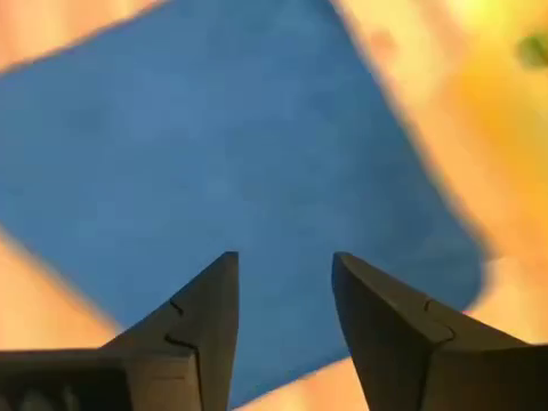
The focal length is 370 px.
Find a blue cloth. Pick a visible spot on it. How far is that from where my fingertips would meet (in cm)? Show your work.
Where the fingertips would meet: at (295, 268), depth ≈ 10.9 cm
Blue cloth: at (196, 138), depth ≈ 25.0 cm
Forward = object depth - fingertip depth = 25.0 - 10.9 = 14.1 cm
Right of the fingertips ≈ -5.2 cm
Down from the fingertips ≈ -6.3 cm
Straight-line distance = √(forward² + right² + down²) = √(14.1² + (-5.2)² + (-6.3)²) = 16.3 cm
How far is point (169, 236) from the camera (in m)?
0.236
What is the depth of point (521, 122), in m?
0.222
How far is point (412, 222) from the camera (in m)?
0.218
